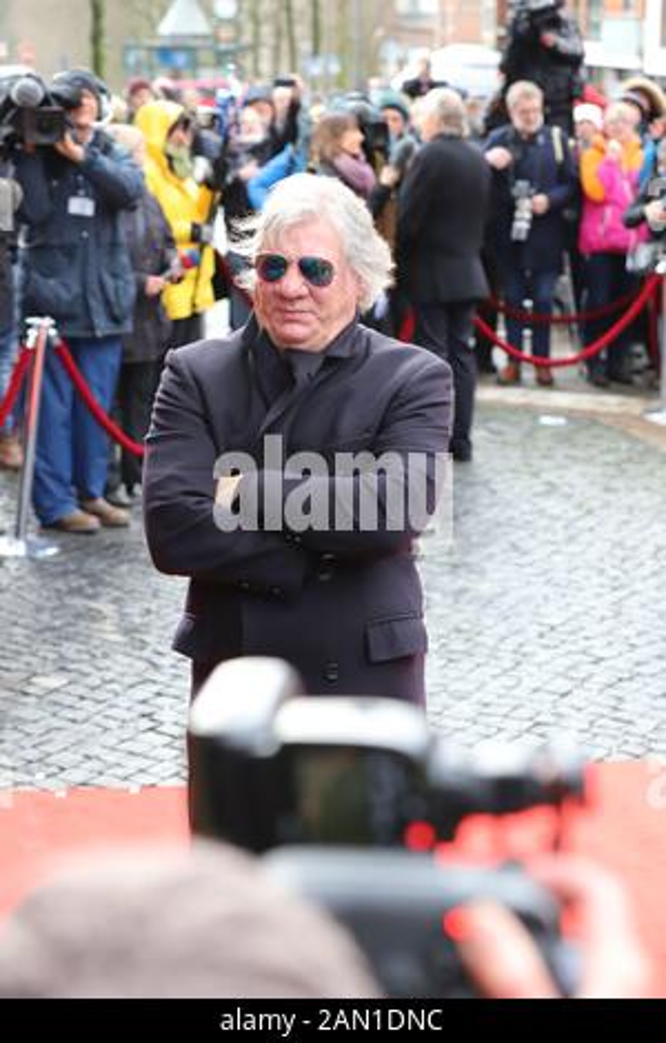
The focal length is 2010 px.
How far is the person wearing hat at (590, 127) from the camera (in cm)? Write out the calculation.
Opposite edges: (578, 103), (581, 152)
Actual size ≈ 32.5 cm
Apparent size = sqrt((581 - 578)^2 + (152 - 103)^2) = 49 px
Depth = focal length * actual size / apparent size = 2010 * 32.5 / 49 = 1333.2 cm
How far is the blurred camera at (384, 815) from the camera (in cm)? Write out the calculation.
Opposite edges: (193, 827), (575, 956)
Actual size ≈ 24.1 cm
Apparent size = sqrt((575 - 193)^2 + (956 - 827)^2) = 403 px
Depth = focal length * actual size / apparent size = 2010 * 24.1 / 403 = 120.2 cm
